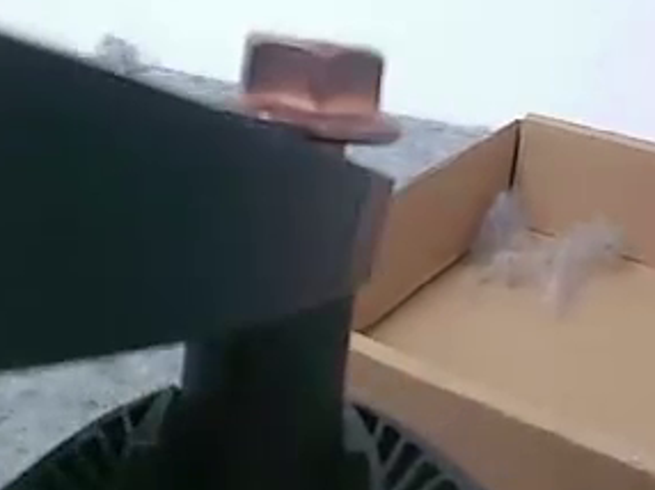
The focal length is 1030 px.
Depth comparison of the point at <587, 411> and the black sleeve at pixel <255, 445>: the farther is the point at <587, 411>.
The actual distance between the black sleeve at pixel <255, 445> and the point at <557, 191> is close to 25.5 centimeters.
The distance of the point at <8, 443> from the point at <555, 218> is about 19.3 centimeters.
Of the point at <8, 443> and the point at <413, 241>, the one with the larger depth is the point at <413, 241>.
In this photo, of the point at <557, 191> and the point at <603, 449>, the one closer to the camera is the point at <603, 449>.
The point at <555, 218> appears at a camera distance of 35.6 centimeters.
The 3D distance between the point at <587, 411> and the point at <413, 241> comes to 7.7 centimeters.
The distance between the lens and the point at <266, 335> is 11.2 centimeters.
